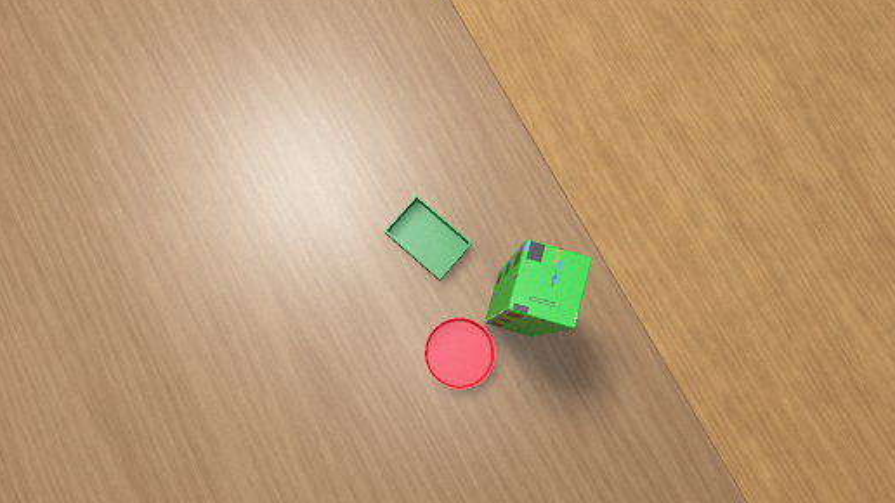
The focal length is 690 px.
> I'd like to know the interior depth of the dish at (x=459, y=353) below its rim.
Approximately 0.013 metres
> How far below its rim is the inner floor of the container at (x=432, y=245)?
Approximately 0.014 metres
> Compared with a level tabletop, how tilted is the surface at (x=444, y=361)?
Approximately 0 degrees
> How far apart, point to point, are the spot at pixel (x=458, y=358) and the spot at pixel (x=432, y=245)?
Approximately 0.106 metres
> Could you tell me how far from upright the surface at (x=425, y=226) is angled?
Approximately 89 degrees
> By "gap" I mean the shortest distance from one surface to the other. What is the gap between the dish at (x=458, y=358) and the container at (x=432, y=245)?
Approximately 0.036 metres
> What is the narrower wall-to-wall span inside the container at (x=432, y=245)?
Approximately 0.042 metres
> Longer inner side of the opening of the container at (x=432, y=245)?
Approximately 0.065 metres
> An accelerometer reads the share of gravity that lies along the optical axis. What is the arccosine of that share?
Approximately 9 degrees
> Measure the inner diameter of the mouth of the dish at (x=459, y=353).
Approximately 0.061 metres
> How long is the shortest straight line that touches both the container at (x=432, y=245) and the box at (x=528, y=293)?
Approximately 0.035 metres
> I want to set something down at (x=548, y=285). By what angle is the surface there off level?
Approximately 0 degrees
